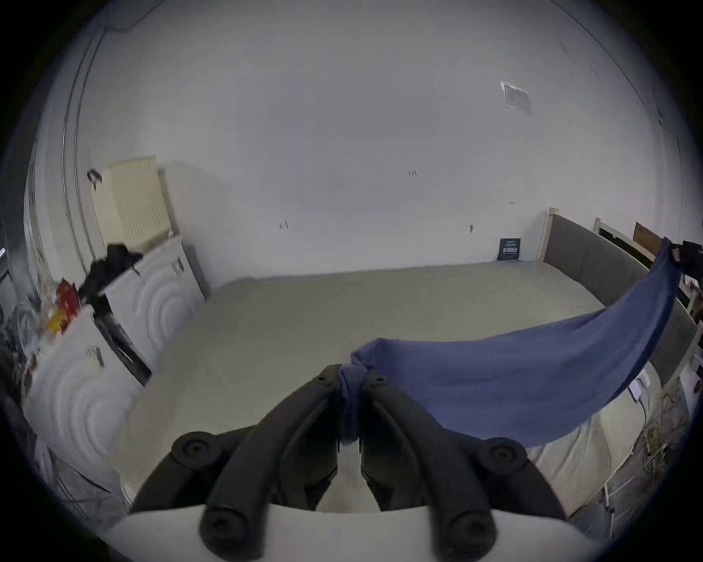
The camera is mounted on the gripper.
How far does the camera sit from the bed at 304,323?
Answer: about 0.727 metres
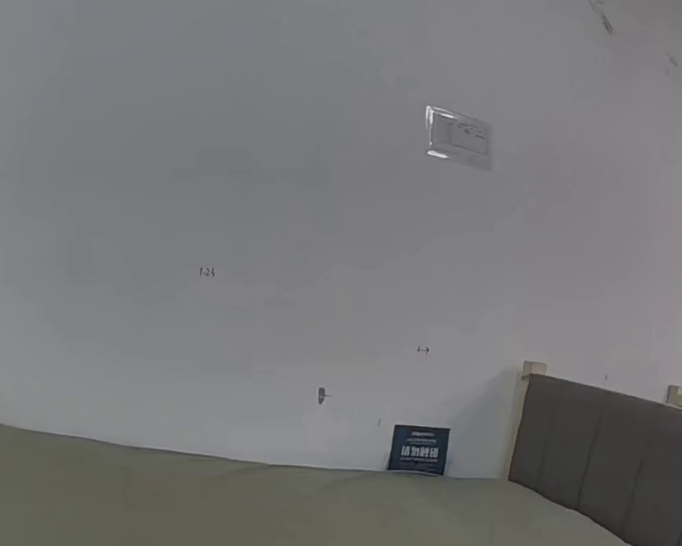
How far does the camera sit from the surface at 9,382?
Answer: about 0.937 metres
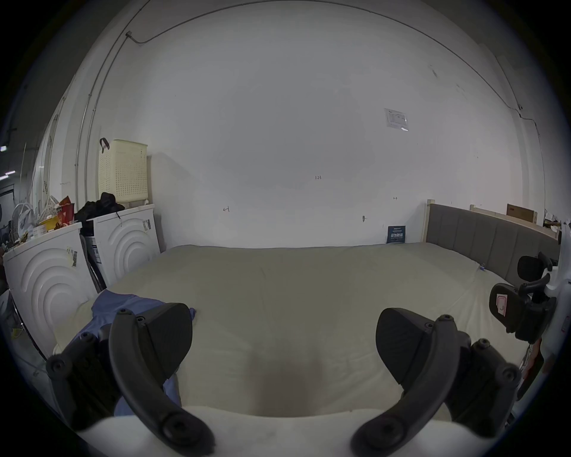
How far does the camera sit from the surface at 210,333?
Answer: about 0.384 metres
